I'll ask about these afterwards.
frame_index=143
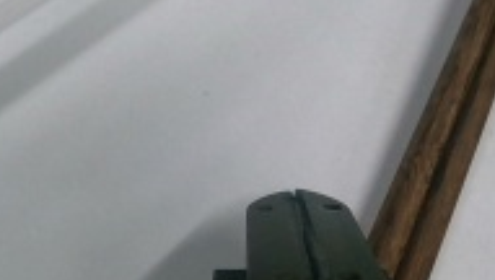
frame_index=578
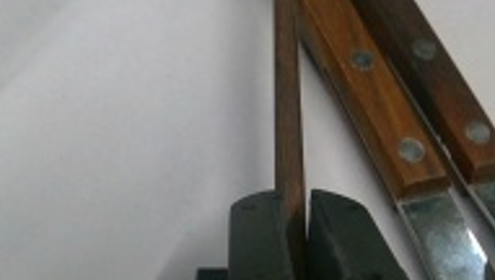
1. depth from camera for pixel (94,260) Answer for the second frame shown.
11.6 cm.
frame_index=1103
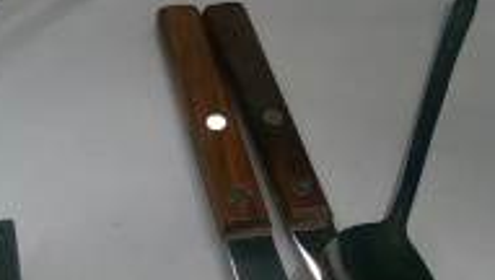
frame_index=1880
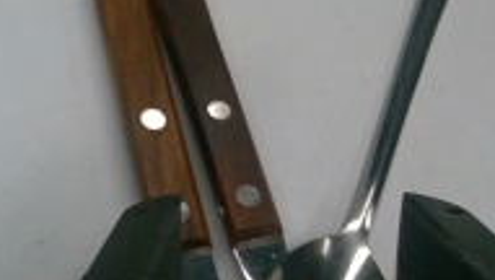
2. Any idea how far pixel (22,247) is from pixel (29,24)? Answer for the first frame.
5.4 cm.
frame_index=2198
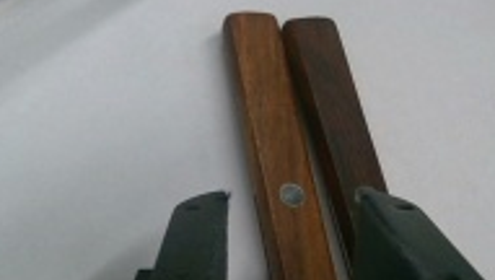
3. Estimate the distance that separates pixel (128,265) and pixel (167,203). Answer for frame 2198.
1.8 cm.
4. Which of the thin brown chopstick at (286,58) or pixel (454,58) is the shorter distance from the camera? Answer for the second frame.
The thin brown chopstick at (286,58).
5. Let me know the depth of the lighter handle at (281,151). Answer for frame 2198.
13.7 cm.
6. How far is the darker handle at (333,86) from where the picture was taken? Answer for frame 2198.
15.1 cm.
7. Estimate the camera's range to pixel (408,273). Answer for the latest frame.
7.5 cm.
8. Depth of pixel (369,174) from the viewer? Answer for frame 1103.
17.4 cm.
